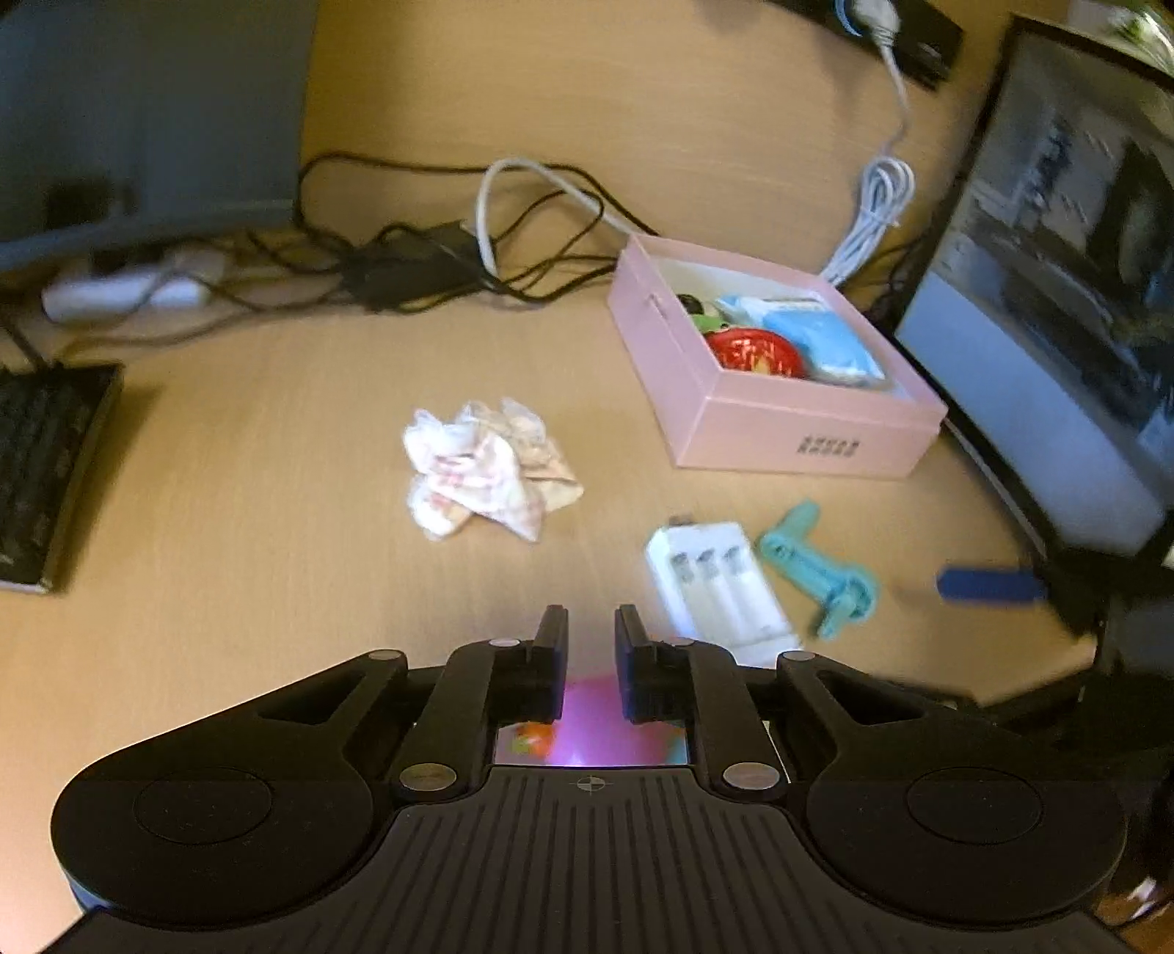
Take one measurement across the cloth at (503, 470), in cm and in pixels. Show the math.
Actual size ≈ 7.3 cm
Edge pixels: (415, 476), (569, 467)
Size in the image = sqrt((569 - 415)^2 + (476 - 467)^2) = 154 px
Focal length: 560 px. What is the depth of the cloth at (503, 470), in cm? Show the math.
Depth = focal length * actual size / size in the image = 560 * 7.3 / 154 = 26.5 cm
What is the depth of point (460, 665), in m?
0.091
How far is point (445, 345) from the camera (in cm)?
35.0
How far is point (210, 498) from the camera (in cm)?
22.0
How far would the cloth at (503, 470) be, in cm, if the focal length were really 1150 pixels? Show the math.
Depth = focal length * actual size / size in the image = 1150 * 7.3 / 154 = 54.5 cm
